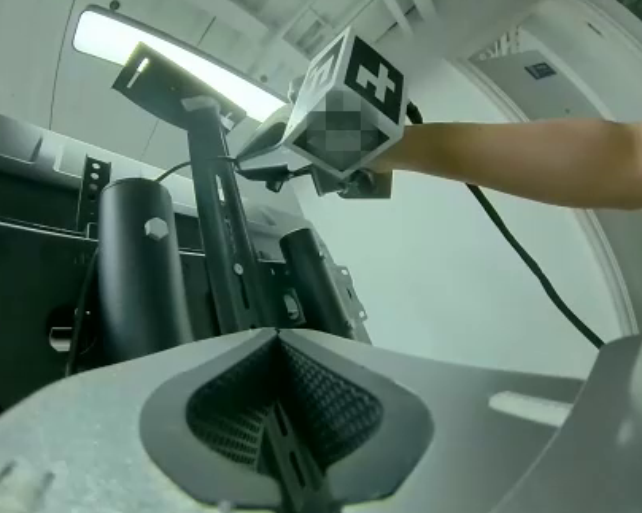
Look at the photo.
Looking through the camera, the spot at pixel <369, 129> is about 15.3 cm away.
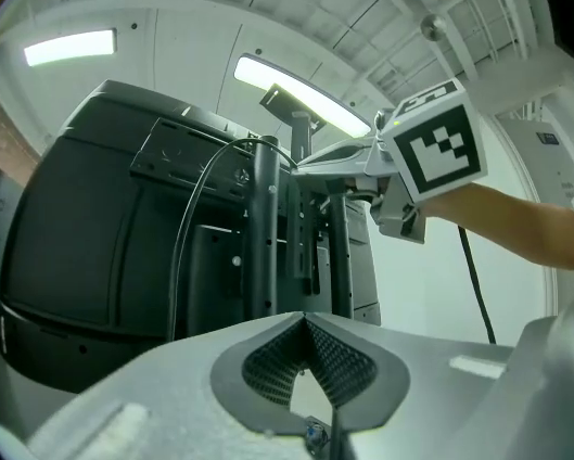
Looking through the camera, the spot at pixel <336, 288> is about 35.0 cm away.
